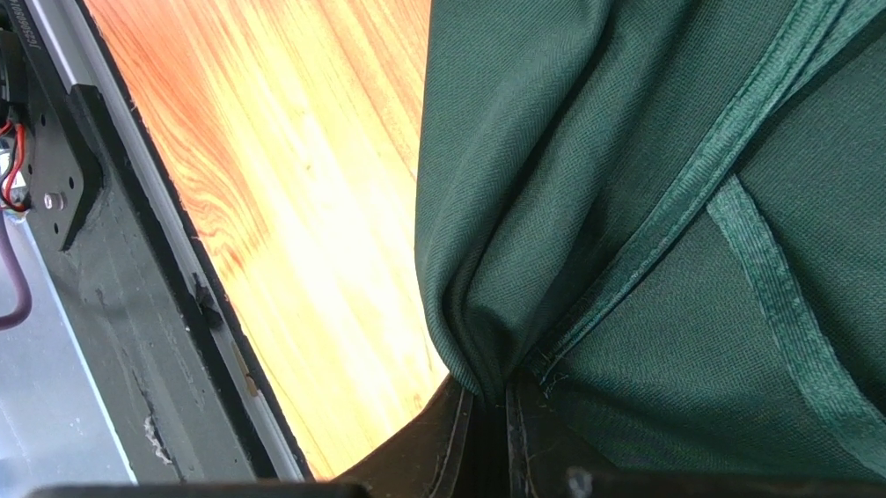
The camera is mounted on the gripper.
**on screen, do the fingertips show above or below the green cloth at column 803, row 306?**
Below.

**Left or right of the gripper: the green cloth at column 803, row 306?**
Right.

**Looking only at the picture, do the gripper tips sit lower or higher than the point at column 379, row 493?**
Higher.

